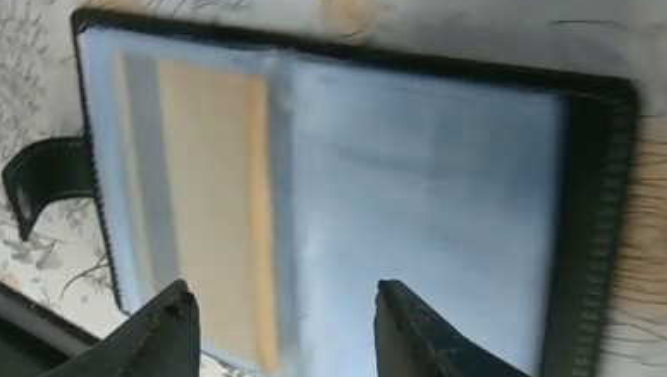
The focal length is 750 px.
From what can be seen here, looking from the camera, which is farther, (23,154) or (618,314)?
(23,154)

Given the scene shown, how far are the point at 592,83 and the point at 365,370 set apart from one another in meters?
0.091

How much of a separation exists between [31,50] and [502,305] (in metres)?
0.168

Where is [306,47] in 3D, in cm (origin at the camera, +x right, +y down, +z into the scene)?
(-0.6, -3.2, 17.2)

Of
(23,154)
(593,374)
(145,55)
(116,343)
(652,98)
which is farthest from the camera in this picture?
(23,154)

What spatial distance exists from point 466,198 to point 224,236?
7.4cm

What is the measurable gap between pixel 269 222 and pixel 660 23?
101 millimetres

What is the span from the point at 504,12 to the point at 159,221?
0.117 m

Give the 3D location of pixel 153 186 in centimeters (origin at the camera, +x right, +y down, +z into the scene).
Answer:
(-5.2, 0.0, 21.1)

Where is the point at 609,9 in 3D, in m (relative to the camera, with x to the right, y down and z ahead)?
(0.049, -0.032, 0.136)

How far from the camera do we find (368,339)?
18.6cm

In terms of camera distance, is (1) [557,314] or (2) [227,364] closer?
(1) [557,314]

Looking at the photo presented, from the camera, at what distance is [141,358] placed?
0.099 meters

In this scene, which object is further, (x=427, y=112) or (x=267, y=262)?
(x=267, y=262)

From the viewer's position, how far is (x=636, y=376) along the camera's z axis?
0.518ft

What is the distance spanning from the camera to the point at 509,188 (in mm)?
149

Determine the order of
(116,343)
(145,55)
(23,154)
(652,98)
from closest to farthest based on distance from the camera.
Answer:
(116,343), (652,98), (145,55), (23,154)

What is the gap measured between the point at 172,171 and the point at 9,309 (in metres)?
0.154

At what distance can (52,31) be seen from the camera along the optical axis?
22.7 cm

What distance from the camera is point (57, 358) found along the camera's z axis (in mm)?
303

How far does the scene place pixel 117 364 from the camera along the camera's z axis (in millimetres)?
97

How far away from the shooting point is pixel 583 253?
0.484 feet

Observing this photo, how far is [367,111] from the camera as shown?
0.162 metres
